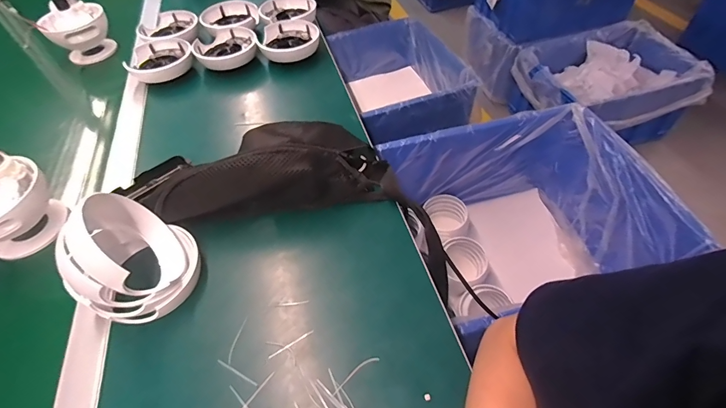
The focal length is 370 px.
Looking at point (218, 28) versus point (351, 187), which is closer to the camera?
point (351, 187)

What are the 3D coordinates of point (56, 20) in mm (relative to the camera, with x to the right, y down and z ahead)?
(-613, -365, 741)

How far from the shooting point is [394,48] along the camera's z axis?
1229 mm

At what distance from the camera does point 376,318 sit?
390 mm

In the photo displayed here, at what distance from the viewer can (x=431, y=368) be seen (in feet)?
1.145

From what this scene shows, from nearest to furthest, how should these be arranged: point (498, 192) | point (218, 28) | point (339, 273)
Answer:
point (339, 273) < point (218, 28) < point (498, 192)

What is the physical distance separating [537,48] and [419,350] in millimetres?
1539

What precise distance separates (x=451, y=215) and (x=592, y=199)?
31.7cm

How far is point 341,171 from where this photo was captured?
0.456 meters

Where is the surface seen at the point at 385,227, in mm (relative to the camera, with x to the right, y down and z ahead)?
(27, 30, 455)

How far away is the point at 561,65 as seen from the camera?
1.573 meters

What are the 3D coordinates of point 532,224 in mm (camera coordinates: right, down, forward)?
(446, 54, 971)

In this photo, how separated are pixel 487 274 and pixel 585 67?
1071mm

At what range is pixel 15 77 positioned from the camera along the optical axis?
1.152 metres

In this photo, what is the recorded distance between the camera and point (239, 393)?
34.6cm

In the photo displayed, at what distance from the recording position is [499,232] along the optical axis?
0.957 meters

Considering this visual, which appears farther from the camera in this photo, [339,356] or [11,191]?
[11,191]

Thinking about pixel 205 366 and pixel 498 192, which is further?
pixel 498 192

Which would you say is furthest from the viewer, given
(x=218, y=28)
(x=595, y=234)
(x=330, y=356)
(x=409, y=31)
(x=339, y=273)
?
(x=409, y=31)

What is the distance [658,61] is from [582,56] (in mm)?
270

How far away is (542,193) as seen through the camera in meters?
1.023

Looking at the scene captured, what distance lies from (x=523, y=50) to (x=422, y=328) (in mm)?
1479

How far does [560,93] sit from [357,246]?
4.091 feet
